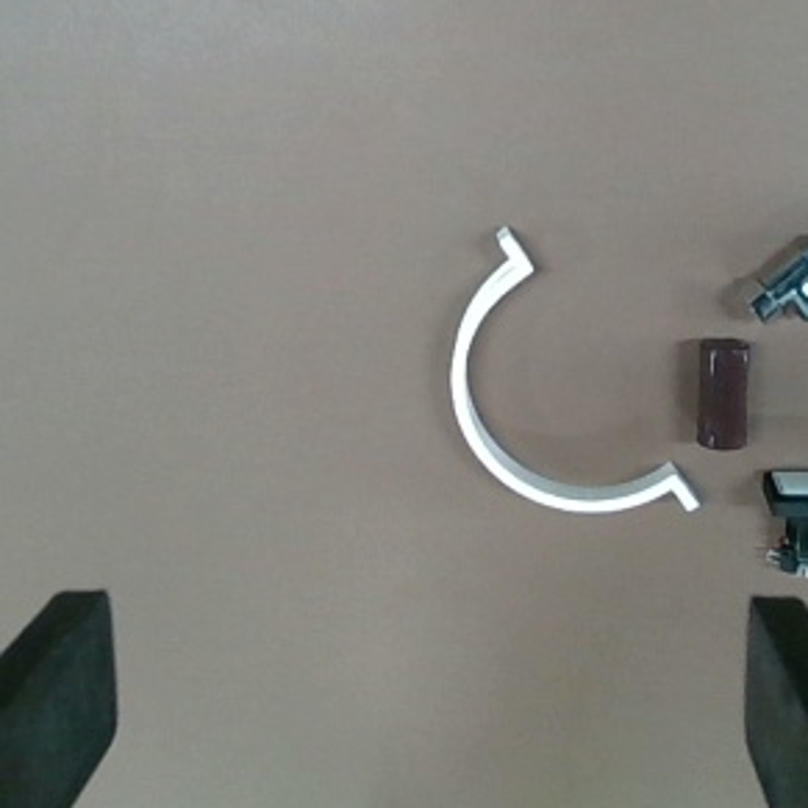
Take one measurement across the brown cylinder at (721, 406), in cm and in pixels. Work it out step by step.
Real span: about 6.3 cm
Edge pixels: (720, 448), (725, 340)
Span in the image = sqrt((725 - 720)^2 + (448 - 340)^2) = 108 px
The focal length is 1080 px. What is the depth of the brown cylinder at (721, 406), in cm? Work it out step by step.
Distance from the camera = focal length * real span / span in the image = 1080 * 6.3 / 108 = 63.0 cm
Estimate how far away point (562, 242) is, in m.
0.632
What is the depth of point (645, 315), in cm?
63.8
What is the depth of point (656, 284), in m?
0.635
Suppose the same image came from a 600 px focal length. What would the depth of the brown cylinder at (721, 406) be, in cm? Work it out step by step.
Distance from the camera = focal length * real span / span in the image = 600 * 6.3 / 108 = 35.0 cm
